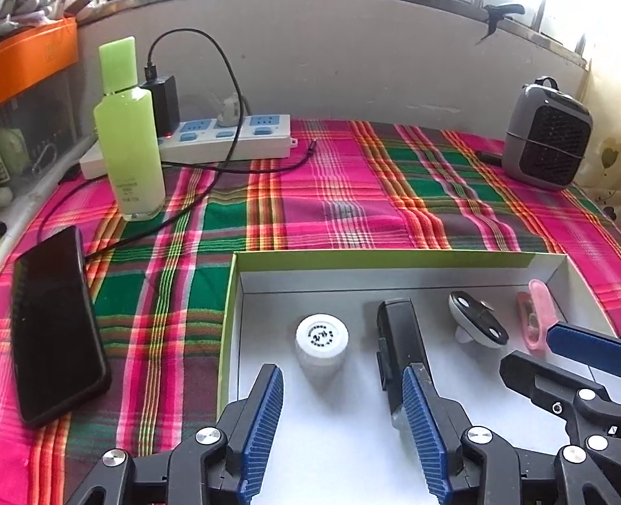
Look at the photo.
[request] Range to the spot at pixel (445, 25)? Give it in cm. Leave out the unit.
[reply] 41
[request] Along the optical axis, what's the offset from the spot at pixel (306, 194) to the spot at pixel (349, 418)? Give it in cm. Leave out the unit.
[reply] -14
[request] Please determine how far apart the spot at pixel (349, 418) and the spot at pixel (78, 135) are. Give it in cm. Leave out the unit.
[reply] 59
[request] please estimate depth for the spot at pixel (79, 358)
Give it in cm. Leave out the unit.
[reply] 15
